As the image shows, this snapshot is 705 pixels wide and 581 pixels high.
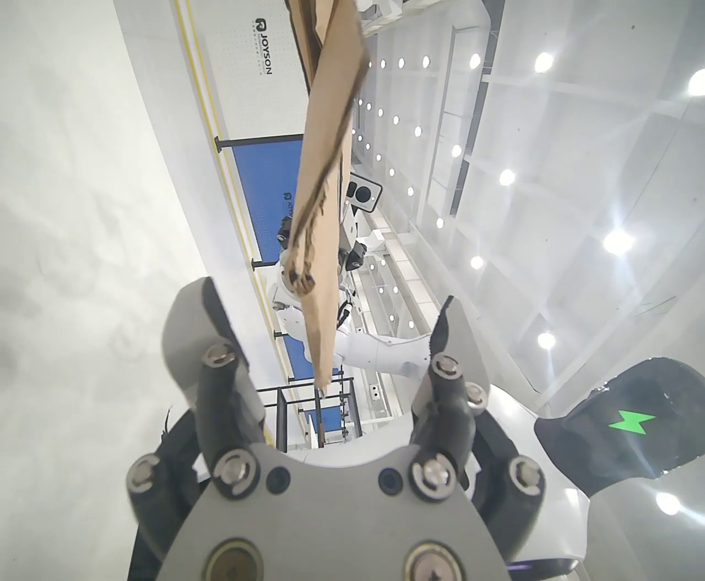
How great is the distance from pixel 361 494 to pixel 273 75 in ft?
9.959

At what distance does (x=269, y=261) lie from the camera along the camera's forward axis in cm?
364.8

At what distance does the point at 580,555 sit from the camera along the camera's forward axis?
1.024 feet

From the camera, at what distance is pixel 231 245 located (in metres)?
2.803

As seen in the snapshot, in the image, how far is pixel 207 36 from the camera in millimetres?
2043

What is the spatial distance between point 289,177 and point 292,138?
0.382 metres

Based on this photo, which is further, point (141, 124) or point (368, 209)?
point (141, 124)

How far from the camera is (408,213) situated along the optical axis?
6552 mm

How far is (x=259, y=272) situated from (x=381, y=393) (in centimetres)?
343.3

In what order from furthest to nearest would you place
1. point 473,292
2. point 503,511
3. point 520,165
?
point 473,292 > point 520,165 > point 503,511

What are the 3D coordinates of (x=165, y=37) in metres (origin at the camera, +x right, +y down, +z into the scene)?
(-1.197, -1.805, 1.671)

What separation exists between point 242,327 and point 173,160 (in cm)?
168.4

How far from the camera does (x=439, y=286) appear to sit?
5798mm

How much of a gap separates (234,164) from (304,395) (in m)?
2.906

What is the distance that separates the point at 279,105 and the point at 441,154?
13.339 feet

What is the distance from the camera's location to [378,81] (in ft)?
21.508

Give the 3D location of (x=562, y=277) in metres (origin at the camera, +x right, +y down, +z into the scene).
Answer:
(3.099, -0.256, 3.479)

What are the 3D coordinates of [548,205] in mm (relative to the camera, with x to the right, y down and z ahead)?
(2947, -1253, 3516)

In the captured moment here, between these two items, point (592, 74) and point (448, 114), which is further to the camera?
point (448, 114)

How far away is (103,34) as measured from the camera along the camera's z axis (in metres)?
0.312

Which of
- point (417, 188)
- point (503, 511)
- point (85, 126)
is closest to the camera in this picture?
point (503, 511)

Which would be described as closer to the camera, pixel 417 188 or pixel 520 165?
pixel 520 165

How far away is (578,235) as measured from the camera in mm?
3214
